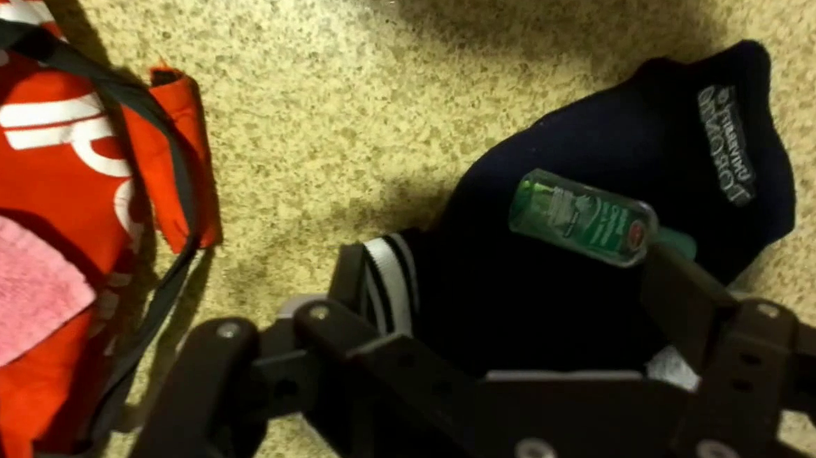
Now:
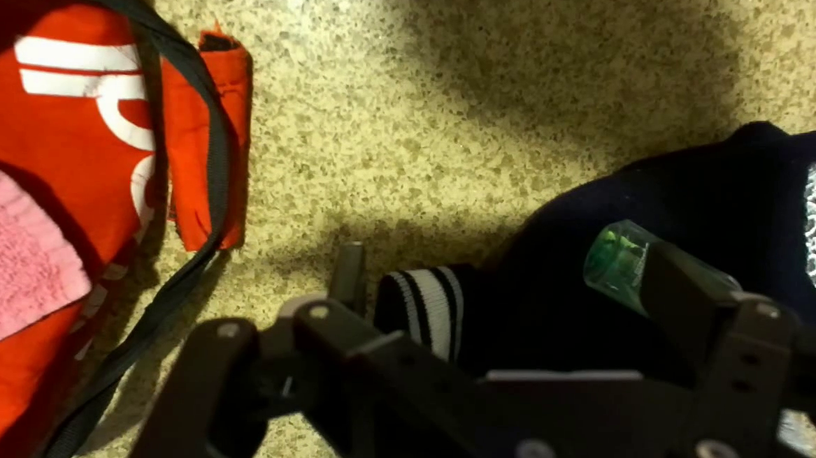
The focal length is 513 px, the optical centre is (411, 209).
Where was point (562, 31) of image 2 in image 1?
[460, 10]
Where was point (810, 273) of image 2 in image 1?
[725, 188]
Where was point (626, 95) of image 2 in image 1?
[530, 56]
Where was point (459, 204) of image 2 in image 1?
[399, 177]
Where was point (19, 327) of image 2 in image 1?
[46, 334]
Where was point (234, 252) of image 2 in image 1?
[217, 248]
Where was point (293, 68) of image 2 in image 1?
[233, 85]
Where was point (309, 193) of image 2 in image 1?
[269, 189]
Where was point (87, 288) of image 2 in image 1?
[93, 296]
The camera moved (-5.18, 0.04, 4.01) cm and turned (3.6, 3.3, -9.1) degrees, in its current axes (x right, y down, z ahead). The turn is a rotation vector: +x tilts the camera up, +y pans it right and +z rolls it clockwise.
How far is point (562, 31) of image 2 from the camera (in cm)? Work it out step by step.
In image 1: (460, 10)
Lens distortion: small
Corrected for the turn = (460, 10) rotated by (-3.6, -3.3, 9.1) degrees = (457, 55)
Parallax in x = 457 - 562 = -105 px
Pixels from centre = 457 - 411 = 46 px
Depth = (focal length * move right - pixels from centre * move ahead) / parallax = (513 * (-5.18) - 46 * 4.01) / (-105) = (-2657.34 - 184.46) / (-105) = -2841.8 / (-105) = 27.1 cm
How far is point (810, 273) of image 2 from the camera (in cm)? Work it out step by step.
In image 1: (725, 188)
Lens distortion: small
Corrected for the turn = (725, 188) rotated by (-3.6, -3.3, 9.1) degrees = (683, 266)
Parallax in x = 683 - 810 = -127 px
Pixels from centre = 683 - 411 = 272 px
Depth = (focal length * move right - pixels from centre * move ahead) / parallax = (513 * (-5.18) - 272 * 4.01) / (-127) = (-2657.34 - 1090.72) / (-127) = -3748.06 / (-127) = 29.5 cm
